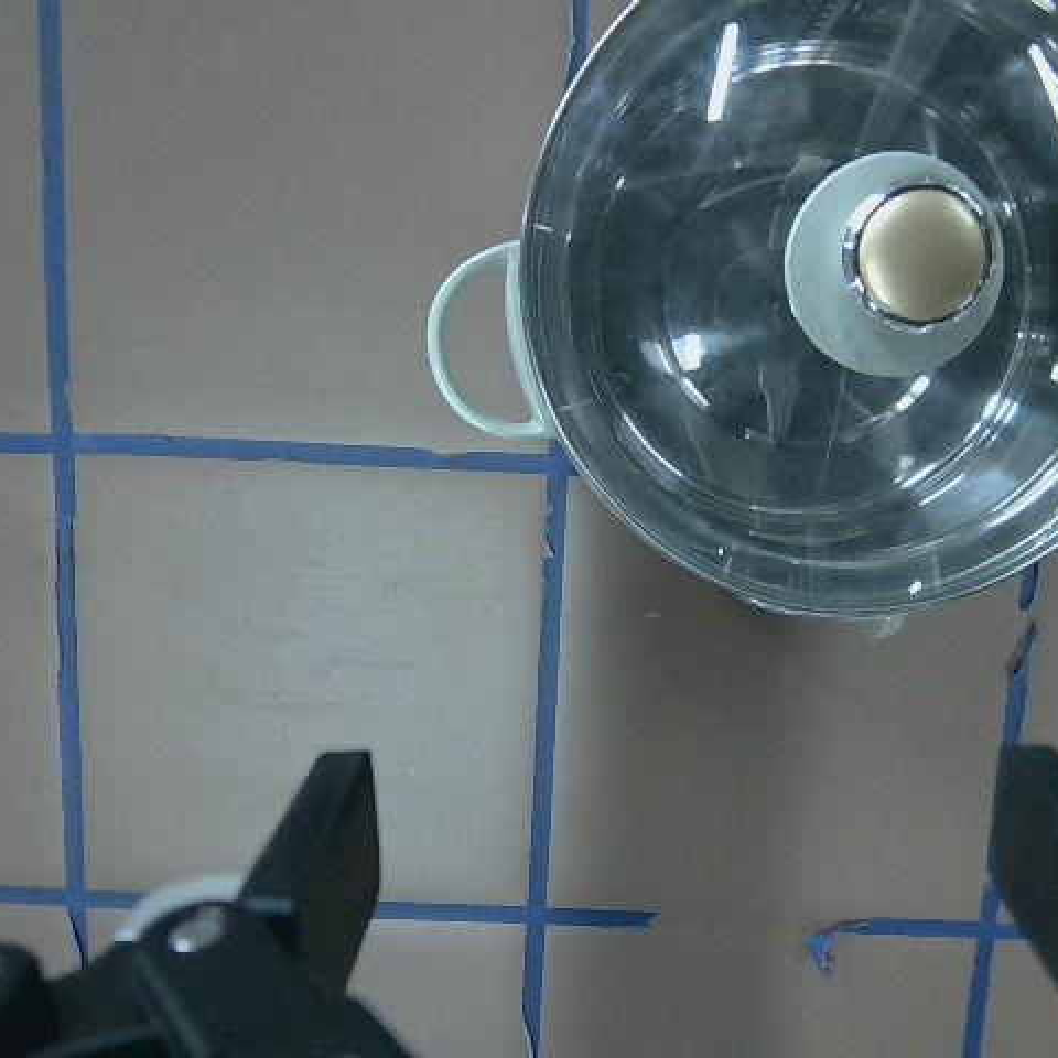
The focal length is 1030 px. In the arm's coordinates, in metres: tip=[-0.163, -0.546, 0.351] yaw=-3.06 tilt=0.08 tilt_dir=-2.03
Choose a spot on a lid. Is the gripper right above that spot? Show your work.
Lid: pixel (867, 265)
Spot straight below the gripper: (618, 509)
Offset right in the picture ~ 0.069 m
Offset up in the picture ~ 0.094 m
Picture right, in the arm's axes = (cos(yaw), sin(yaw)) = (cos(-3.06), sin(-3.06)) = (-0.997, -0.082)
Picture up, in the arm's axes = (-sin(yaw), cos(yaw)) = (0.082, -0.997)
Move = offset right * picture right + offset up * picture up = 0.069 * (-0.997, -0.082) + 0.094 * (0.082, -0.997) = (-0.061, -0.099) m
New position = tip + move = (-0.163, -0.546) + (-0.061, -0.099) = (-0.224, -0.645) m
Distance to move = sqrt((-0.061)**2 + (-0.099)**2) = 0.116 m
Lined up (within 0.02 m)? 0.116 >= 0.02, so no
